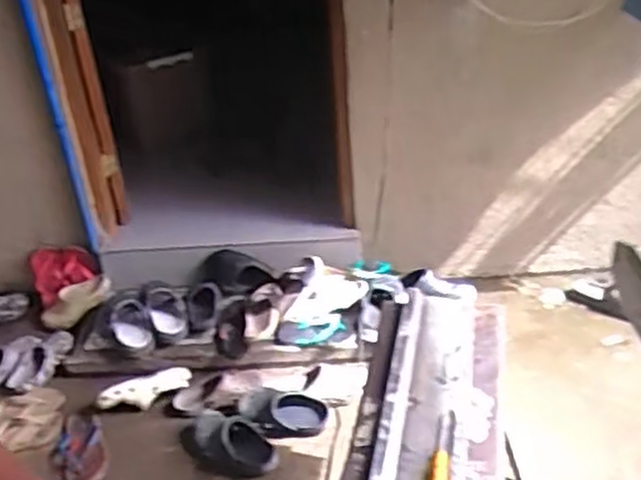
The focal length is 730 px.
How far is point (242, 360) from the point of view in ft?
6.913

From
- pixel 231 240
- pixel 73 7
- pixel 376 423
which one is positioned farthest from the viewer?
pixel 231 240

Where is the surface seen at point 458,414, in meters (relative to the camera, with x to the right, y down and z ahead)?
(0.254, 0.322, 1.360)

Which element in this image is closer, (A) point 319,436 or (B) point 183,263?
(A) point 319,436

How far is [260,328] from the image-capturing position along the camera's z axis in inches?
81.73

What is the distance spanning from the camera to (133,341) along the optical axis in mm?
2126

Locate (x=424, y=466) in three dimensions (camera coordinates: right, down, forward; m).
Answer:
(0.176, 0.382, 1.249)

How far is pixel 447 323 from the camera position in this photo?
1.529m

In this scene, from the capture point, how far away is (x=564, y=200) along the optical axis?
2477 millimetres

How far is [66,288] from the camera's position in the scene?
2.270 metres

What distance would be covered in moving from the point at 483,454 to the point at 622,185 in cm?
153.5

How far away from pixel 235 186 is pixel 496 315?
1490 millimetres

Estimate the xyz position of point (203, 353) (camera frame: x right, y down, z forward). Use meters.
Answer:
(-0.334, 0.322, 2.114)

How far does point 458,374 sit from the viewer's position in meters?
1.429

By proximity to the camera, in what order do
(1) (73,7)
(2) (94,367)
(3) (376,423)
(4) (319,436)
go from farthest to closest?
(2) (94,367) → (4) (319,436) → (1) (73,7) → (3) (376,423)

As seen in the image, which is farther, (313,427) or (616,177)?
(616,177)

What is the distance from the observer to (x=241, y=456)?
1.890m

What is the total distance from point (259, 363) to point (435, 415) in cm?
85.6

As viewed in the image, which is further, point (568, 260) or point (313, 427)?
point (568, 260)

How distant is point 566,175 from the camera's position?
2501mm

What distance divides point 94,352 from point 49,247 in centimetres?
36.8

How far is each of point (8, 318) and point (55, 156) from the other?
1.830ft

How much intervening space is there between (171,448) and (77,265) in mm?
667
